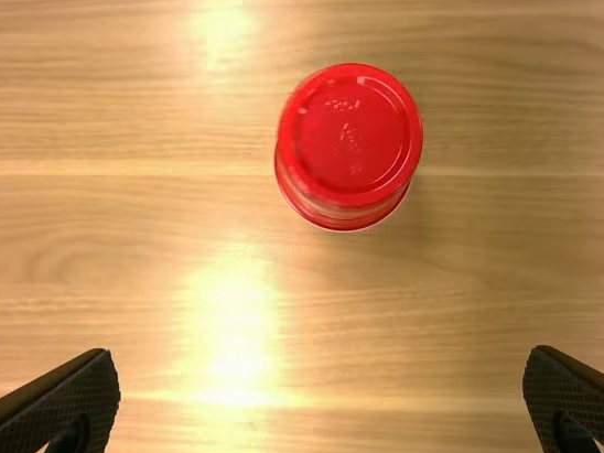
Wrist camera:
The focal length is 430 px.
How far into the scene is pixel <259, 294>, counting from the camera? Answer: ~30.2 cm
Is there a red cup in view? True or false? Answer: True
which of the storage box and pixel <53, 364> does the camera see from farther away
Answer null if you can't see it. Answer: null
